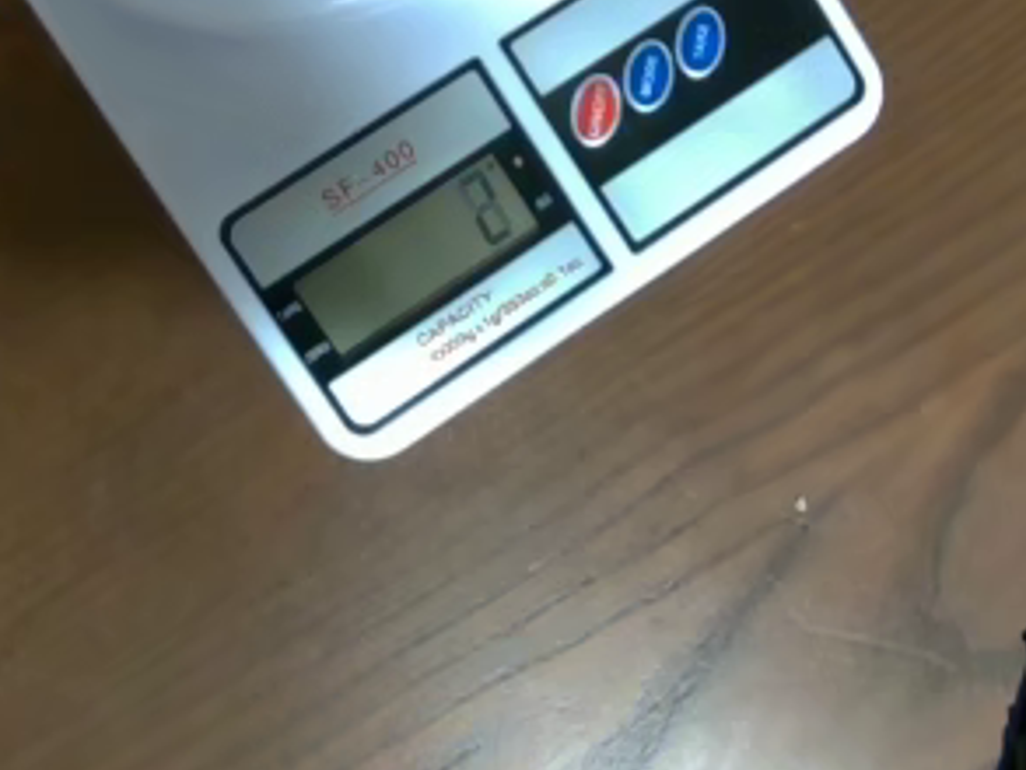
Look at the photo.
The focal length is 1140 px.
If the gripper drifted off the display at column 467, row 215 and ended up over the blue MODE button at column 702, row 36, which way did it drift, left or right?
Right
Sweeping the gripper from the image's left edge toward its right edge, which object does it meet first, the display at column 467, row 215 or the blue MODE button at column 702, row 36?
The display
